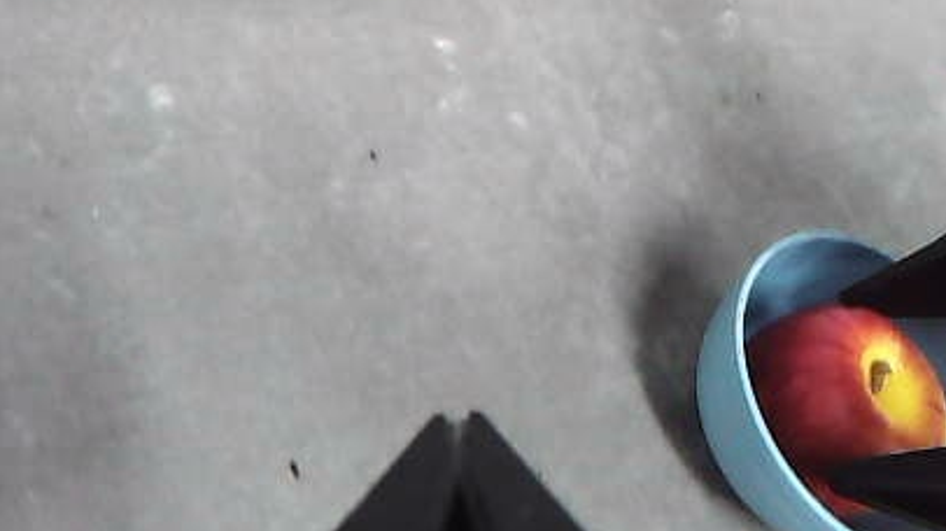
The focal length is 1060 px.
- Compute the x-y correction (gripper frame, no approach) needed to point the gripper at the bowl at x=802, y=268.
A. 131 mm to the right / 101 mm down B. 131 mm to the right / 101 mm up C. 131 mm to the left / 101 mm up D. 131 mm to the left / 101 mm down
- A
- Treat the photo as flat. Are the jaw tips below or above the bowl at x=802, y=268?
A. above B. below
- B
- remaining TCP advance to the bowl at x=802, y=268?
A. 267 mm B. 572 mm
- A
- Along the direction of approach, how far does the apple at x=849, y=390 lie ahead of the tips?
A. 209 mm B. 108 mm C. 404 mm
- A
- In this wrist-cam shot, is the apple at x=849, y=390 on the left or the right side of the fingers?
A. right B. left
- A
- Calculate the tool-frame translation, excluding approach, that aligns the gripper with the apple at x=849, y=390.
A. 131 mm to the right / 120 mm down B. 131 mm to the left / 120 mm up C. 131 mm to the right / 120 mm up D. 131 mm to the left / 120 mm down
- A
